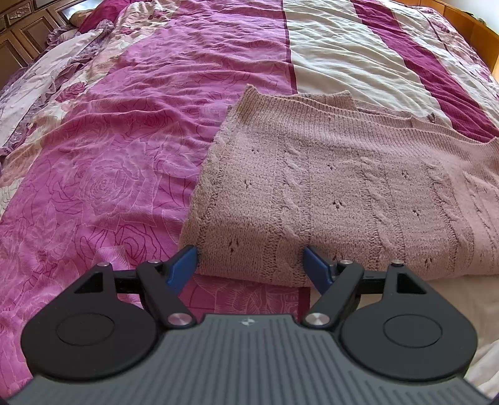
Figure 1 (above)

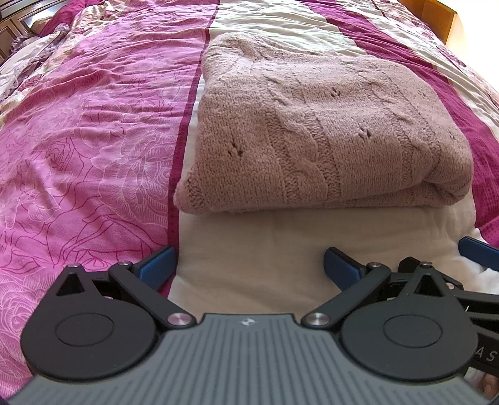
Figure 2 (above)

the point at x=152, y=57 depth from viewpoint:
31.6 centimeters
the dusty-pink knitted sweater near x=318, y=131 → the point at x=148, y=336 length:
12.4 centimeters
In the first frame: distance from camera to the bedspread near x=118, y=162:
25.0 centimeters
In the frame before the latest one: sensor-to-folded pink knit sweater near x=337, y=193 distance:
18.4 centimeters
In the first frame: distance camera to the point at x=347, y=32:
49.1 centimeters
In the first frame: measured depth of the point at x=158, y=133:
27.7 centimeters
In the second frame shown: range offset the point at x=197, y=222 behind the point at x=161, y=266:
3.5 centimeters
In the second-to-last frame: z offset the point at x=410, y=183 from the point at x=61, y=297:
12.9 centimeters
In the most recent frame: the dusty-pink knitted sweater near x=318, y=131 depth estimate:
12.5 centimeters
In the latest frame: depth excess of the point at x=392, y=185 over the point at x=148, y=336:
7.4 centimeters
